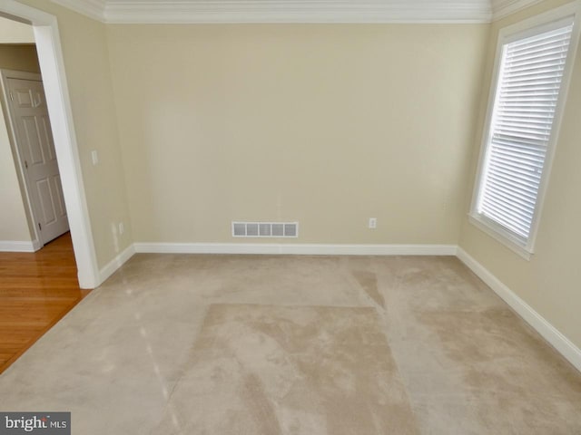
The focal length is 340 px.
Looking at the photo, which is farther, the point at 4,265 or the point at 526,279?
the point at 4,265

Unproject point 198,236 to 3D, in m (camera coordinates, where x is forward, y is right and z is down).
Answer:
(4.16, -1.14, 0.24)

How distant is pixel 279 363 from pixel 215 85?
2880mm

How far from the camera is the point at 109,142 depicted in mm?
3617

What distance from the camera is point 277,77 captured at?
364cm

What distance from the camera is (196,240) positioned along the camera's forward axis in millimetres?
4168

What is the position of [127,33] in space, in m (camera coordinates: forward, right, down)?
(3.53, -1.71, -1.93)

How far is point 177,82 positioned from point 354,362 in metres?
3.26

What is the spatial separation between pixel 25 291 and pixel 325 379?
3.01 meters

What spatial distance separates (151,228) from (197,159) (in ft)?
3.49

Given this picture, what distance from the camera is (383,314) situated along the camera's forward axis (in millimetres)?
2918

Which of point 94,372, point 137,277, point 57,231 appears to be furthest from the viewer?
point 57,231

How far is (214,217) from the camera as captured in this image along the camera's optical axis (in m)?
4.08

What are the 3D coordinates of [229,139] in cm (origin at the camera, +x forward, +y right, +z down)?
(382, -69, -89)

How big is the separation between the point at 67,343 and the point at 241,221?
2099mm

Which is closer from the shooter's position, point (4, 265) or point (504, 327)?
point (504, 327)

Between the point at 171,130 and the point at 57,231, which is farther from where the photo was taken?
the point at 57,231

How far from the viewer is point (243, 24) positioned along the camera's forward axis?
3.50 m

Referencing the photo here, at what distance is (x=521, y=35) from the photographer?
2.95m

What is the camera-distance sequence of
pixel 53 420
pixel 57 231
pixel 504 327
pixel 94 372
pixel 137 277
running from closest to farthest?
1. pixel 53 420
2. pixel 94 372
3. pixel 504 327
4. pixel 137 277
5. pixel 57 231

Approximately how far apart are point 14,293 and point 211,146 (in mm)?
2406

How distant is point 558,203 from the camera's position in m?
2.53

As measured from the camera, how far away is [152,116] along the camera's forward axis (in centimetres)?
377
